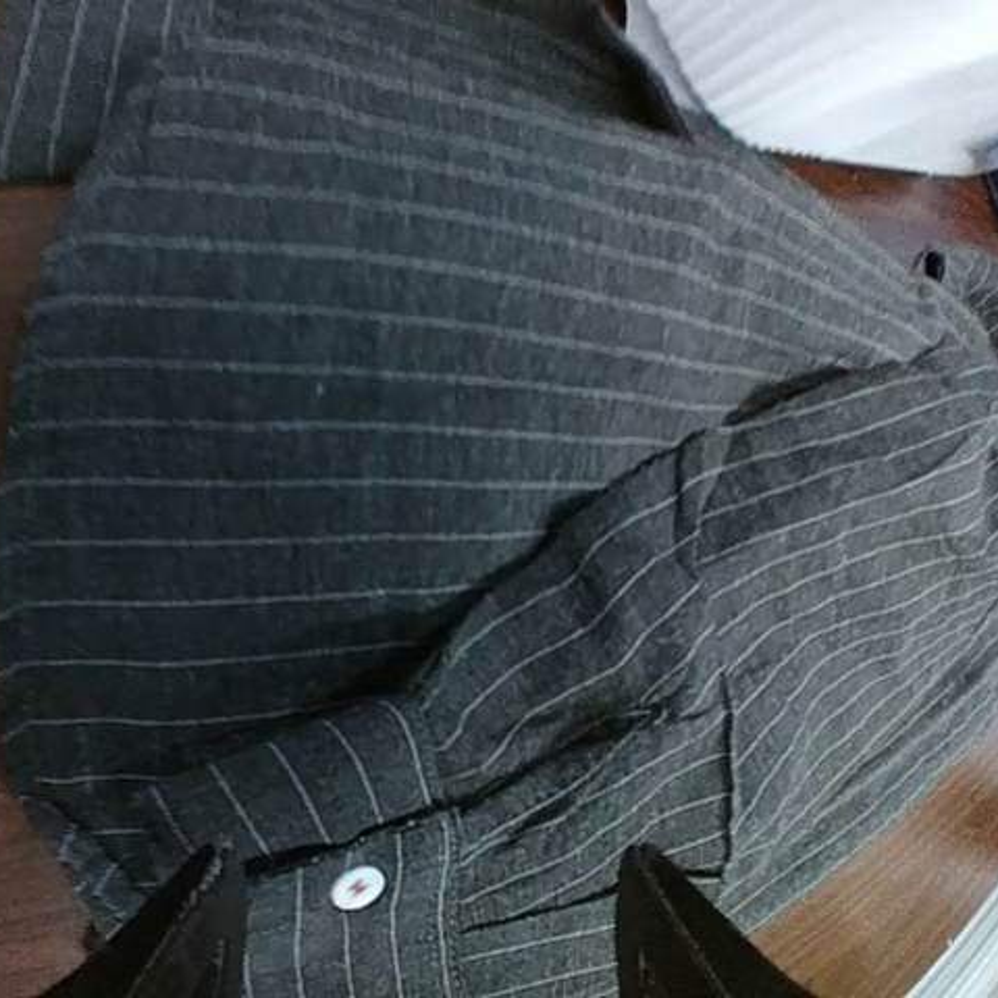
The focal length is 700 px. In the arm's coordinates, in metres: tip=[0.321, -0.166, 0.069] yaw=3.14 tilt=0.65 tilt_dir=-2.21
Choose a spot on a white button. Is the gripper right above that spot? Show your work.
White button: at (354, 888)
Going straight down, the gripper lands at: (334, 794)
Offset right in the picture ≈ 0.004 m
Offset up in the picture ≈ -0.023 m
Picture right, in the arm's axes = (cos(yaw), sin(yaw)) = (cos(3.14), sin(3.14)) = (-1.000, 0.002)
Picture up, in the arm's axes = (-sin(yaw), cos(yaw)) = (-0.002, -1.000)
Move = offset right * picture right + offset up * picture up = 0.004 * (-1.000, 0.002) + (-0.023) * (-0.002, -1.000) = (-0.004, 0.023) m
New position = tip + move = (0.321, -0.166) + (-0.004, 0.023) = (0.317, -0.143) m
Distance to move = sqrt((-0.004)^2 + 0.023^2) = 0.023 m
Lined up (within 0.02 m)? 0.023 >= 0.02, so no
